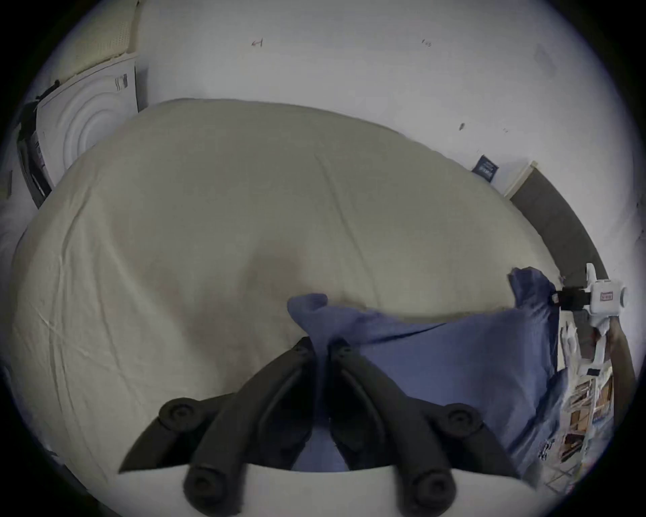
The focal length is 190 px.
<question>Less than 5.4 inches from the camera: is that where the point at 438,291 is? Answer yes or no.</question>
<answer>No</answer>
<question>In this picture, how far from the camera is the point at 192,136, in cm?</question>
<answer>About 28.9 centimetres</answer>
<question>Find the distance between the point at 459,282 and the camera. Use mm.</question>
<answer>About 231 millimetres</answer>
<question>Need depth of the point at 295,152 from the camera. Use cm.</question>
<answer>About 31.4 centimetres</answer>
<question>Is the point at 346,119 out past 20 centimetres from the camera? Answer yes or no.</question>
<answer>Yes</answer>
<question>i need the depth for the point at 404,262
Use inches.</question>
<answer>About 8.8 inches</answer>
